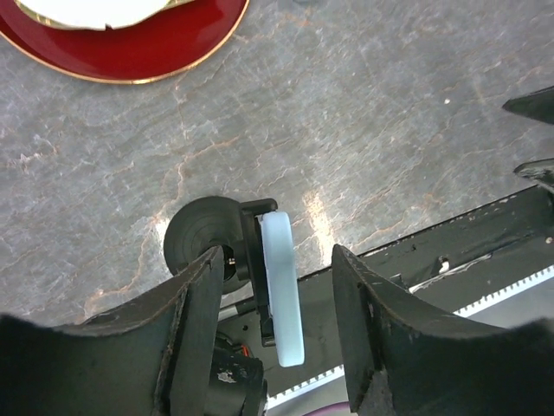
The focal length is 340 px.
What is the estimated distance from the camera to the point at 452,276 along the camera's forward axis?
44.4 cm

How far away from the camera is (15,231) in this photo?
35.5cm

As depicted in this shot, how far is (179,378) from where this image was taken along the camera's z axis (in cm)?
8.3

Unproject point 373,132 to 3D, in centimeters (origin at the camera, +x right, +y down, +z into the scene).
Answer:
(11.7, -9.8, 43.4)

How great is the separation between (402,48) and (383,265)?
0.287 metres

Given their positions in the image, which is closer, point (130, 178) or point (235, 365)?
point (235, 365)

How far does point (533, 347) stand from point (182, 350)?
0.075 m

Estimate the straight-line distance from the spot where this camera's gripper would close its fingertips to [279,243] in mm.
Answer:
8

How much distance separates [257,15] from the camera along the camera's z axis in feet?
1.347

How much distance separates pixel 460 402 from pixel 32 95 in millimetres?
455

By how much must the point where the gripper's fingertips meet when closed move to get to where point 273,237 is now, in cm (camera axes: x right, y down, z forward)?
(-0.2, -0.6, 0.8)

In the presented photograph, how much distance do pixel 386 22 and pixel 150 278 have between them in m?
0.435

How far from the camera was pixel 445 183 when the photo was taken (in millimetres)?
451

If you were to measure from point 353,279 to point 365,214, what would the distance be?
0.337 meters

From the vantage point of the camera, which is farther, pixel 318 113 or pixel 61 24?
pixel 318 113

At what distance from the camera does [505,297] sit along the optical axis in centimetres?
45.9

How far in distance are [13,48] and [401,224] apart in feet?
1.598

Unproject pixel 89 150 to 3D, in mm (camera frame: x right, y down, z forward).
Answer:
(-212, -64, 371)

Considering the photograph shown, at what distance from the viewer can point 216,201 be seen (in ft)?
1.256

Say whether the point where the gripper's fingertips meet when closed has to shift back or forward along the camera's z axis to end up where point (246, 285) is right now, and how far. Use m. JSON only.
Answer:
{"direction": "forward", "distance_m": 0.247}

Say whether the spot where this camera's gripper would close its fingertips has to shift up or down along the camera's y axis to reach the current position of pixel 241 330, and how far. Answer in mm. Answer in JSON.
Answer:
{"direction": "down", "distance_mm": 120}

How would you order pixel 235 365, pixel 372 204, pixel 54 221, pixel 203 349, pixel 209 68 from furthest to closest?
1. pixel 372 204
2. pixel 209 68
3. pixel 54 221
4. pixel 235 365
5. pixel 203 349

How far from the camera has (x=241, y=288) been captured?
390 mm

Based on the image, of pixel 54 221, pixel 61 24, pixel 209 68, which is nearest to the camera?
pixel 61 24

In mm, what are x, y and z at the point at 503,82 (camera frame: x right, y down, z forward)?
(313, -178, 474)

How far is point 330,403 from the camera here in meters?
0.410

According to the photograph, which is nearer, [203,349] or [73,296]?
[203,349]
